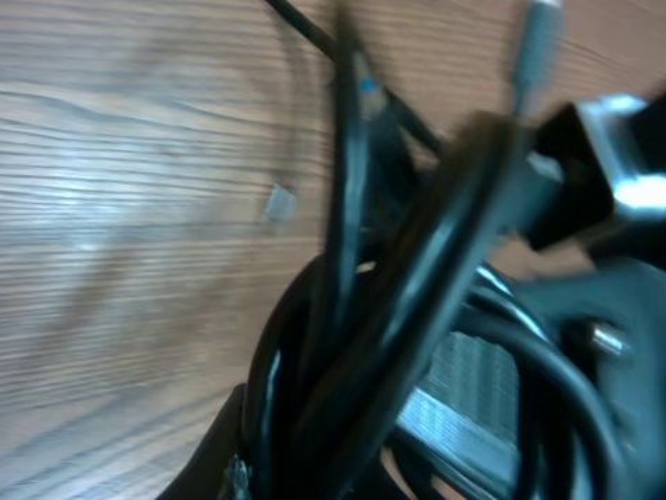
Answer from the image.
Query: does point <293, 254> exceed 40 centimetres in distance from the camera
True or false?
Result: False
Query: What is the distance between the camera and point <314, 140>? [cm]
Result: Maybe 31.7 centimetres.
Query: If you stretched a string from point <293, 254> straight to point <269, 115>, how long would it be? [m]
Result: Roughly 0.094 metres in a straight line.
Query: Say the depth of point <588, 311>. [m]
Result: The camera is 0.097 metres from point <588, 311>.
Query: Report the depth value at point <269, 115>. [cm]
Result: Around 29.7 centimetres.
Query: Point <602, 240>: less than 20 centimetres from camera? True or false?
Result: True
